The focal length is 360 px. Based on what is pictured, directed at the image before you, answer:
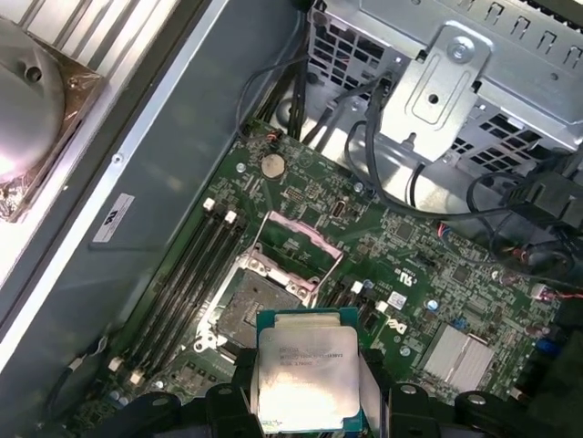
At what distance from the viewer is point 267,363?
0.15 metres

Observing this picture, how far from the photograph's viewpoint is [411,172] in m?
0.32

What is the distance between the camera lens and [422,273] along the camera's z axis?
0.985 ft

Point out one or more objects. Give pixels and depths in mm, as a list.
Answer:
- cpu [306,379]: 154 mm

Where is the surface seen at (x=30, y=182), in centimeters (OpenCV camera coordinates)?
(-23.6, -3.6, 32.6)

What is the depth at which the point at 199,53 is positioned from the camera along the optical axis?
6.55 inches

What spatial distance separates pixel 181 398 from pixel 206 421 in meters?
0.22

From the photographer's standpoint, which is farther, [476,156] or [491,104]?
[476,156]

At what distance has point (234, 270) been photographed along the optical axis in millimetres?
300

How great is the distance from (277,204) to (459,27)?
0.587ft

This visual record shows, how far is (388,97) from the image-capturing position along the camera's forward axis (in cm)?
23.7

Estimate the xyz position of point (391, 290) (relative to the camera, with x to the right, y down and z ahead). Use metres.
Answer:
(0.085, 0.056, 0.300)

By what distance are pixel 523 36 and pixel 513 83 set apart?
3.1cm

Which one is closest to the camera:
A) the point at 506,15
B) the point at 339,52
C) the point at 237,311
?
the point at 506,15

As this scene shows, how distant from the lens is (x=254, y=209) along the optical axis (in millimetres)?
306

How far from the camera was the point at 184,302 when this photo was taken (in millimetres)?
299

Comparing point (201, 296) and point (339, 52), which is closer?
point (339, 52)

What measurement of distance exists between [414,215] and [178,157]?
191mm
